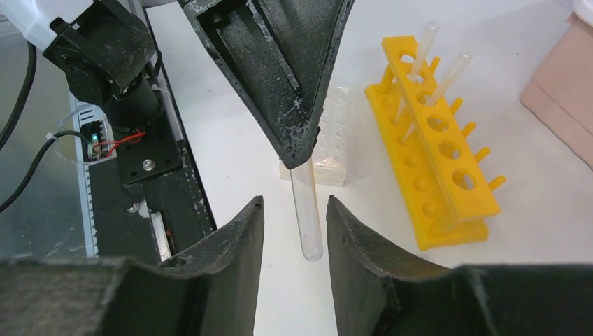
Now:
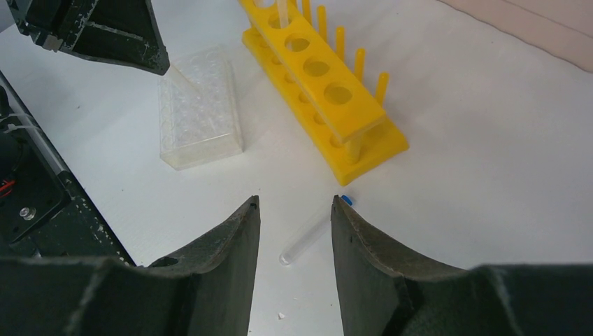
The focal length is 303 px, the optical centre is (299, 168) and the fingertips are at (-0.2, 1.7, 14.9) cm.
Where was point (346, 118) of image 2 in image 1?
[467, 203]
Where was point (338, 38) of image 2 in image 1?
[465, 130]
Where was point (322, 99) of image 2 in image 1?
[450, 178]
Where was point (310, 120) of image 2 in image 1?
[410, 183]
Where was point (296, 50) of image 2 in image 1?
[434, 128]
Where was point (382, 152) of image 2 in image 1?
[465, 235]
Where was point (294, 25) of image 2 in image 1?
[437, 107]
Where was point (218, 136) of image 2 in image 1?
[329, 165]
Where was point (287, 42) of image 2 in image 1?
[428, 119]
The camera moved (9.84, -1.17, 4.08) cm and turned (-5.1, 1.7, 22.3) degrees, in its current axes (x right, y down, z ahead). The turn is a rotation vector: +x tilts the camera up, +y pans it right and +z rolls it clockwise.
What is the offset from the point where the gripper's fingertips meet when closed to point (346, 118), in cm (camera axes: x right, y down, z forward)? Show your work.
Match in image 1: (467, 203)
Lens distortion: small
With the camera's turn undone = (467, 203) rotated by (5.1, -1.7, -22.3) degrees = (452, 113)
Shift in x = 452 - 346 = 106 px
Pixels from centre = 452 - 299 = 153 px
Depth = (focal length * move right - pixels from centre * move ahead) / shift = (303 * 9.84 - 153 * 4.08) / 106 = (2981.52 - 624.24) / 106 = 2357.28 / 106 = 22.2 cm
Right of the camera = (x - centre x) * depth / focal length = (346 - 299) * 22.2 / 303 = 3.4 cm
Down from the camera = (y - centre y) * depth / focal length = (118 - 168) * 22.2 / 303 = -3.7 cm
From the fingertips = (right, down, depth) - fingertips = (3.4, -3.7, 22.2) - (-0.2, 1.7, 14.9) = (3.6, -5.4, 7.3) cm
Between the fingers? no
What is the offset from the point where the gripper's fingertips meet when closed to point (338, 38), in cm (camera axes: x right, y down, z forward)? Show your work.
Match in image 1: (465, 130)
Lens distortion: small
With the camera's turn undone = (465, 130) rotated by (5.1, -1.7, -22.3) degrees = (425, 44)
Shift in x = 425 - 338 = 87 px
Pixels from centre = 425 - 299 = 126 px
Depth = (focal length * move right - pixels from centre * move ahead) / shift = (303 * 9.84 - 126 * 4.08) / 87 = (2981.52 - 514.08) / 87 = 2467.44 / 87 = 28.4 cm
Right of the camera ~ 3.8 cm
Down from the camera ~ -12.3 cm
From the fingertips = (right, down, depth) - fingertips = (3.8, -12.3, 28.4) - (-0.2, 1.7, 14.9) = (4.0, -14.0, 13.5) cm
Between the fingers? no
